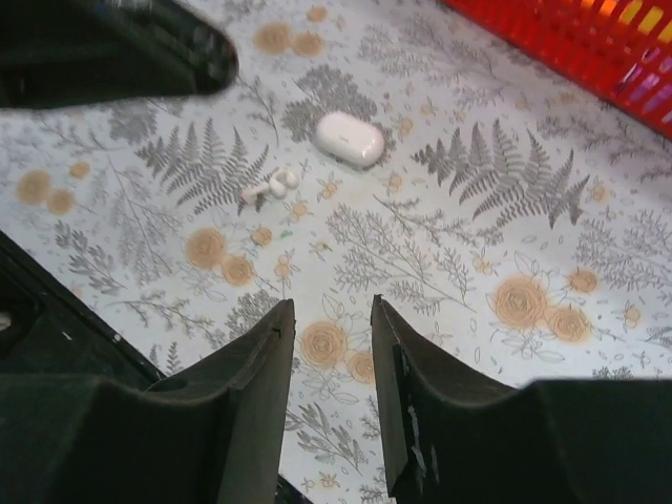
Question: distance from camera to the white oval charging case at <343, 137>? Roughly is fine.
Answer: 38 cm.

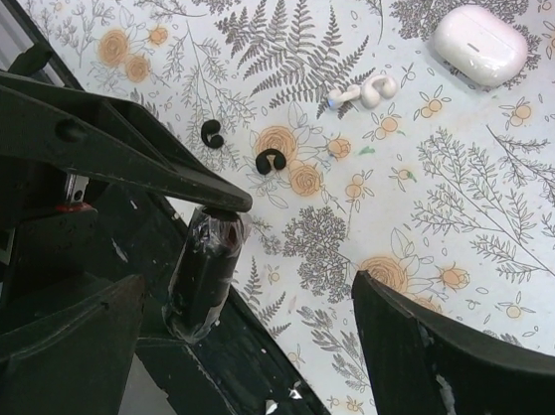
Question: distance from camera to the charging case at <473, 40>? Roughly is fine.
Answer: 28 cm.

